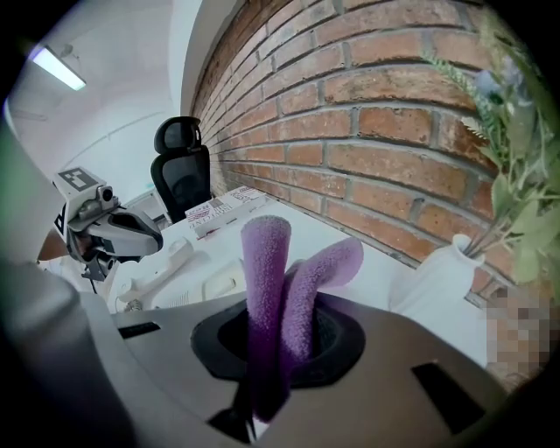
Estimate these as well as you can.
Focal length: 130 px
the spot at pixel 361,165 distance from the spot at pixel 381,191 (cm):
5.4
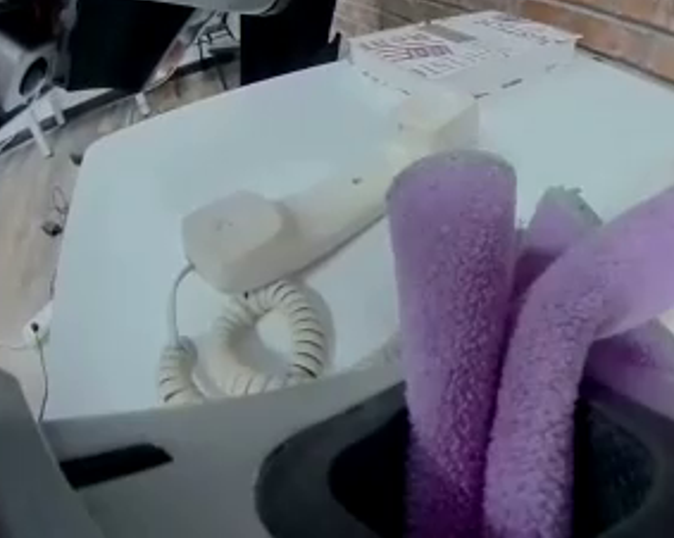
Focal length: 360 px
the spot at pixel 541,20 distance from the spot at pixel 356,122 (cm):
35.9
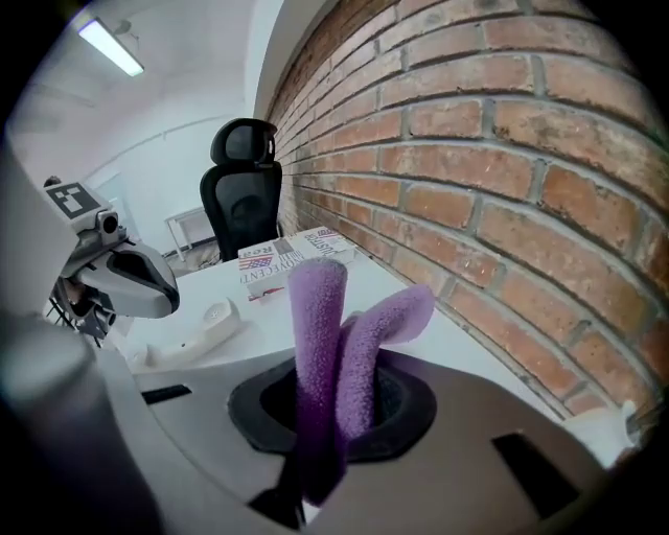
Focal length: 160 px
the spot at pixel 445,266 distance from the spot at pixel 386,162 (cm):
20.3
